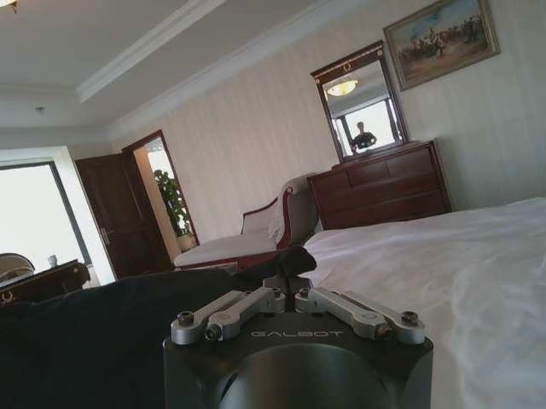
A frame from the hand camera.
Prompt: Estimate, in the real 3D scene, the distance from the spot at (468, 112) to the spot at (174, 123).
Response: about 3.44 meters

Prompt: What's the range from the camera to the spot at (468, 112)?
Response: about 2.90 meters

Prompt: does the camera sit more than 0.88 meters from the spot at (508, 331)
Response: no

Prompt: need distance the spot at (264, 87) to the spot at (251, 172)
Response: about 1.00 meters

